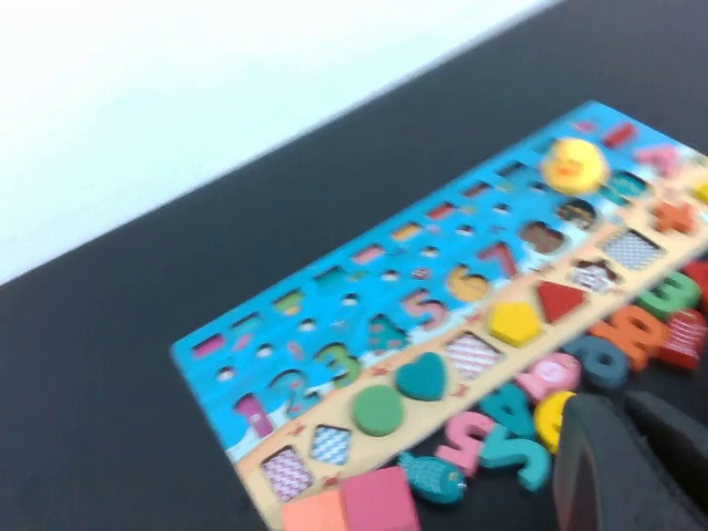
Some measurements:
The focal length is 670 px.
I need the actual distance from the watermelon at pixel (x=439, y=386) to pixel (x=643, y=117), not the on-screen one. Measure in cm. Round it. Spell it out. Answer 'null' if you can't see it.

null

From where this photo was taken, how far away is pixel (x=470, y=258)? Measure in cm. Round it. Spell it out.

fifty-four centimetres

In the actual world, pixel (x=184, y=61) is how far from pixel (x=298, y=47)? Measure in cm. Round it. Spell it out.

twelve centimetres

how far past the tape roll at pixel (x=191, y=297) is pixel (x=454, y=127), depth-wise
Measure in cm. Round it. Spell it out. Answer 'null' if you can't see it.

null

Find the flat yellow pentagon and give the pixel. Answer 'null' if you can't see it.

(x=514, y=323)

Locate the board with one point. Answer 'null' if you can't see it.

(x=221, y=331)

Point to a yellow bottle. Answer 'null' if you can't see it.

null

